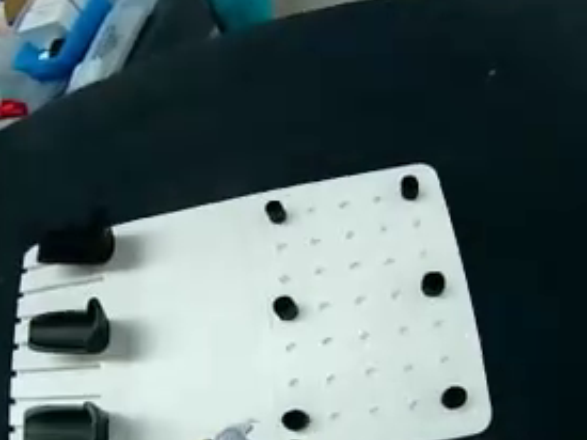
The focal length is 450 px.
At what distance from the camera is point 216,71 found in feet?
1.187

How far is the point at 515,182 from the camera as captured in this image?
0.261 m

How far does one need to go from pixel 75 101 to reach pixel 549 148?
1.338 feet

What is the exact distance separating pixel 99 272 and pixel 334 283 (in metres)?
0.156

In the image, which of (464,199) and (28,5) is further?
(28,5)

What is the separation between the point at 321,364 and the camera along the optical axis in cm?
22.6

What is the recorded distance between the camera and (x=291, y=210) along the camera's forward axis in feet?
0.892

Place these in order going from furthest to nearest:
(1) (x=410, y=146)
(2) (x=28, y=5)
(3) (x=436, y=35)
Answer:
(2) (x=28, y=5)
(3) (x=436, y=35)
(1) (x=410, y=146)

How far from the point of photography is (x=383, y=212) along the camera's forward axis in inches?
10.23

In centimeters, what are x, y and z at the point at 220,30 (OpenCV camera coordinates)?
(-20.4, -57.0, 125.1)

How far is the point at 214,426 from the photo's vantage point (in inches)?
8.70

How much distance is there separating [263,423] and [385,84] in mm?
245

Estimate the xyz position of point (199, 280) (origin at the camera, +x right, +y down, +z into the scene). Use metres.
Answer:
(-0.056, 0.036, 0.262)

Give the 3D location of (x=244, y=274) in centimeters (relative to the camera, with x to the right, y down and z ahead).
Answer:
(-2.8, 3.2, 25.9)

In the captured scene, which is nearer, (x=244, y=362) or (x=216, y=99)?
(x=244, y=362)

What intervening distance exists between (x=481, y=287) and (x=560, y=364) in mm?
64

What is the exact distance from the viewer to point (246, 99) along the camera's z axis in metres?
0.337

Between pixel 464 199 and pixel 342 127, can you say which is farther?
pixel 342 127

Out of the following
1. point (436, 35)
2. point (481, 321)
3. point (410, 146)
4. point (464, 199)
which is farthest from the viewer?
point (436, 35)

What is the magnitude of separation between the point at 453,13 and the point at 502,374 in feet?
0.964

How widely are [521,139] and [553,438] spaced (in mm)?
188

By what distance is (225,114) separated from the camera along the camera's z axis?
335 millimetres

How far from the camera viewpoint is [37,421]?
20.9 centimetres
